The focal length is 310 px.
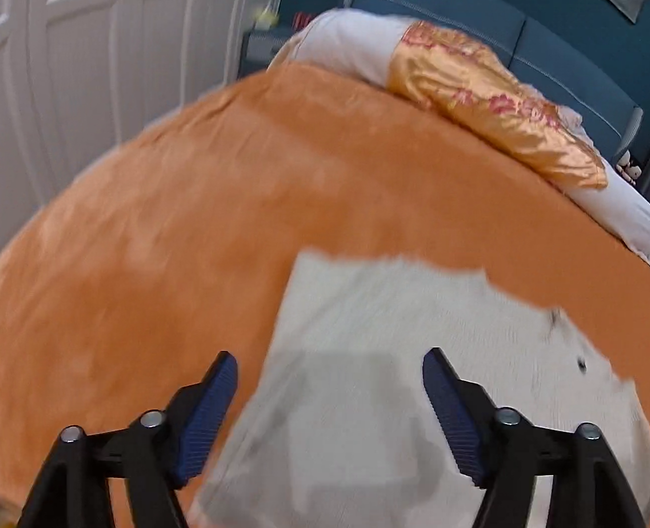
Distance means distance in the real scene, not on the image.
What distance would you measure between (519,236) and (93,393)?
0.563 metres

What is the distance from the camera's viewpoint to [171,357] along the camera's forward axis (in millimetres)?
193

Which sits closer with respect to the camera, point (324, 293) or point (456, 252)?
point (324, 293)

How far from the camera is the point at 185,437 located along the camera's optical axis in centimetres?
6.6

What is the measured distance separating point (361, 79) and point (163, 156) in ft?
2.219

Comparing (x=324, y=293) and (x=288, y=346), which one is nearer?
(x=288, y=346)

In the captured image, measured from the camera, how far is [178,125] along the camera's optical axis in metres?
0.393

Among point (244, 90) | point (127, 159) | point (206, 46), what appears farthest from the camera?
point (206, 46)

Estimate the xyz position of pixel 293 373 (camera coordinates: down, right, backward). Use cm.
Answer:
(7.2, -2.1, -19.6)

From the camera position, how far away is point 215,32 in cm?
111.0

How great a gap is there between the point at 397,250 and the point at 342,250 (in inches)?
2.57

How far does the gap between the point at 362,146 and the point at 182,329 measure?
1.305 ft

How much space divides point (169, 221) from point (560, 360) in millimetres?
449

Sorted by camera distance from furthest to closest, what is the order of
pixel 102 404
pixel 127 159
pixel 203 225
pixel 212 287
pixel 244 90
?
pixel 244 90 > pixel 127 159 > pixel 203 225 > pixel 212 287 > pixel 102 404

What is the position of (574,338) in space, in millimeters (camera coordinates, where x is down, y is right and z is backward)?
(93, 322, -297)

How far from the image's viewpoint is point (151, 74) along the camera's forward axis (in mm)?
898

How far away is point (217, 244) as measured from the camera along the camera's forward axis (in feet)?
0.889

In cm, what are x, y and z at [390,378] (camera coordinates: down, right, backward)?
(8.4, 4.8, -21.5)

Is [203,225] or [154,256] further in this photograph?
[203,225]

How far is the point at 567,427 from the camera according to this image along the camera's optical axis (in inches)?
8.28

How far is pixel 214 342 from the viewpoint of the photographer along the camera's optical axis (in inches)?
8.28

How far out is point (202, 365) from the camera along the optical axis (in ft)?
0.645

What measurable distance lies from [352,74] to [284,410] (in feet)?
2.939
